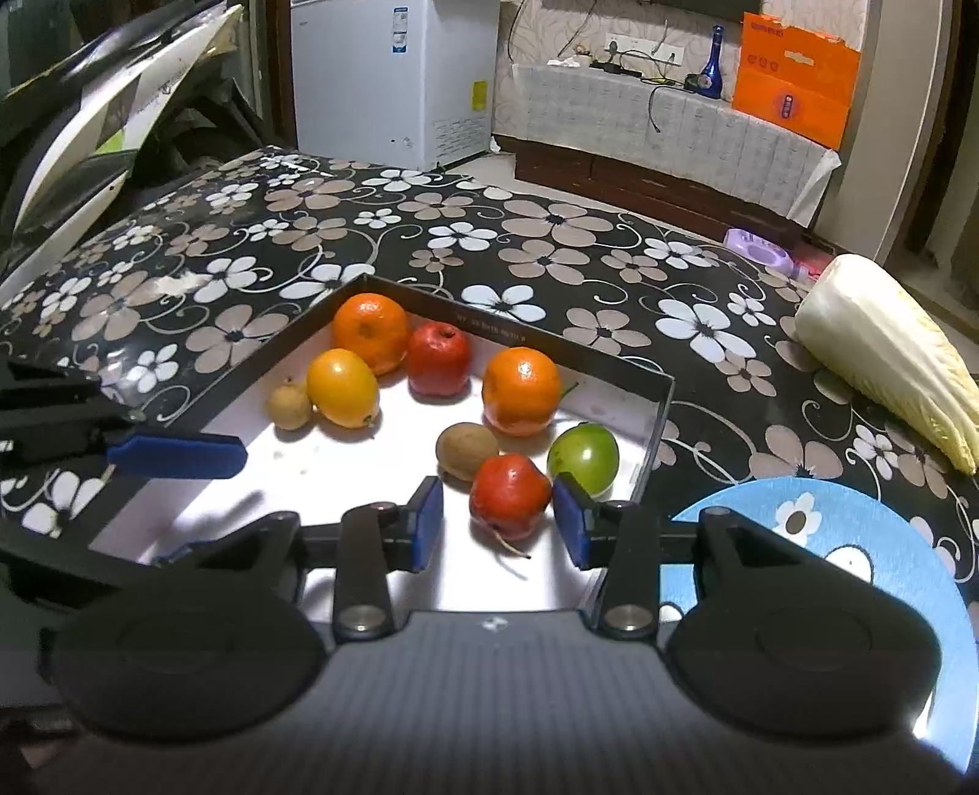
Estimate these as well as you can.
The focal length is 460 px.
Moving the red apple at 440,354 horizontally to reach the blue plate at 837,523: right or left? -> Right
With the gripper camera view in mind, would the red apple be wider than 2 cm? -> Yes
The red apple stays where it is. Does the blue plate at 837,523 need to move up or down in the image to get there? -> Up
